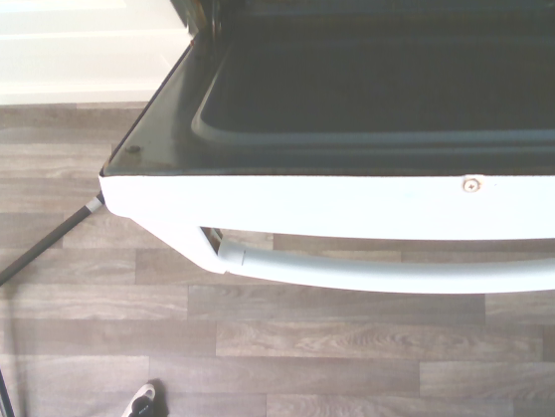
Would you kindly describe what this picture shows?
The picture looks down on what appears to be an open oven door with a dark inner surface and a white edge and handle, above a grey-brown wood-look floor.
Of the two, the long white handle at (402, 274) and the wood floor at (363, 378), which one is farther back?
the wood floor
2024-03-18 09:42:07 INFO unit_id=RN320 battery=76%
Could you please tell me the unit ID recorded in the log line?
The unit ID recorded in the log line is RN320.
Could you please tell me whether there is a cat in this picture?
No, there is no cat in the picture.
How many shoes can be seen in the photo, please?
Just one shoe.
